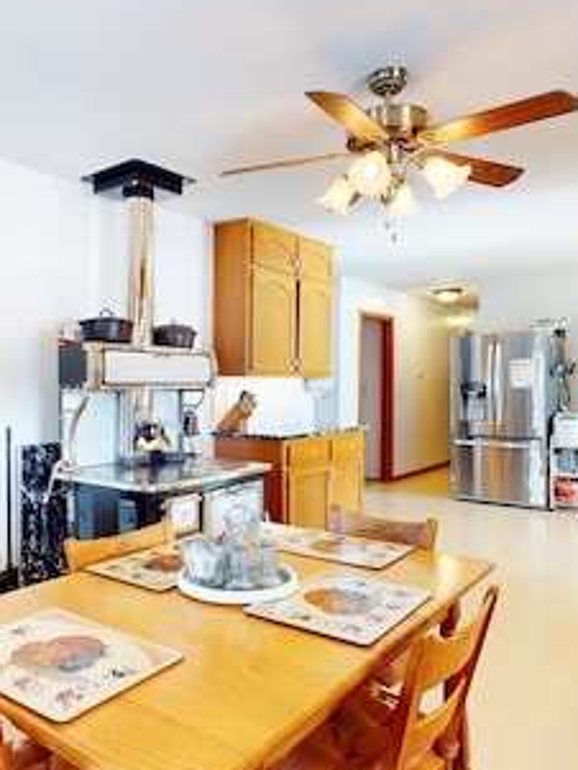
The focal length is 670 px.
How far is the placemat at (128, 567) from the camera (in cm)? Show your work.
Edge pixels: (86, 570), (179, 553)
Real size ≈ 28.0 cm
Apparent size = √((179 - 86)² + (570 - 553)²) = 95 px
Depth = focal length × real size / apparent size = 670 × 28.0 / 95 = 197.5 cm
